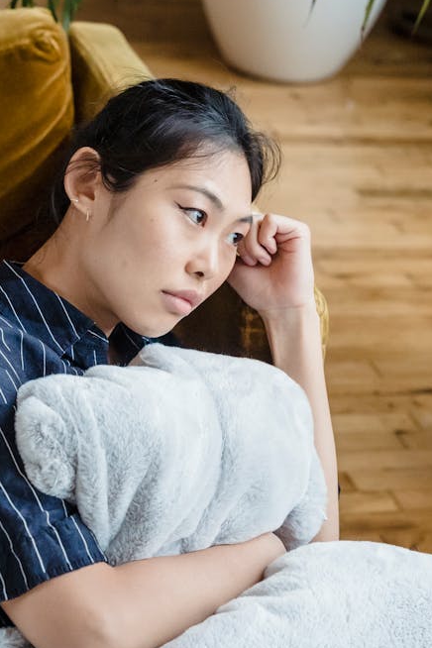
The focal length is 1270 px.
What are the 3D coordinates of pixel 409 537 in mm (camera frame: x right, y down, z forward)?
(316, 348, 2084)

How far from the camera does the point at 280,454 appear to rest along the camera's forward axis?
1151mm

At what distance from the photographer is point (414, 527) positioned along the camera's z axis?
2.11 metres

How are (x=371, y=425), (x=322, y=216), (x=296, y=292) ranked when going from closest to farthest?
1. (x=296, y=292)
2. (x=371, y=425)
3. (x=322, y=216)

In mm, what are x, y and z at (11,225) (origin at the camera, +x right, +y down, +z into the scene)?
(-288, -139, 1780)

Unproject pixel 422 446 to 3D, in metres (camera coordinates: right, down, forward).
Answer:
(0.38, 0.22, 2.33)

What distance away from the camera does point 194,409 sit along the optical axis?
1.11 m

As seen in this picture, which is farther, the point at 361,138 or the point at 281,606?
the point at 361,138

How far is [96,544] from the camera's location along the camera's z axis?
1.05 m

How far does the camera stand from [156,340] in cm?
138

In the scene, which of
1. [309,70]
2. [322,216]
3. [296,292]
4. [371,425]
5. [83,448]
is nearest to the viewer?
[83,448]

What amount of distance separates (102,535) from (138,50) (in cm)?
291

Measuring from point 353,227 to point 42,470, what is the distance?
6.82 feet

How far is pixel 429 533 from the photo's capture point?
2102 millimetres

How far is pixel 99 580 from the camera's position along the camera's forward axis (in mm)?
1037

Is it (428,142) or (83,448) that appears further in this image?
(428,142)

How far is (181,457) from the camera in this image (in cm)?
107

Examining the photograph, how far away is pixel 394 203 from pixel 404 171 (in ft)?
0.67

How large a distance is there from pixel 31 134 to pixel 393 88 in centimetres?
227

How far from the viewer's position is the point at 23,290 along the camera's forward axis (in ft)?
4.00

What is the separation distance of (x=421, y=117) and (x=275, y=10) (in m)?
0.52

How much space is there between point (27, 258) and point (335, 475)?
60cm

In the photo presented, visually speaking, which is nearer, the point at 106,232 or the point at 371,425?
the point at 106,232
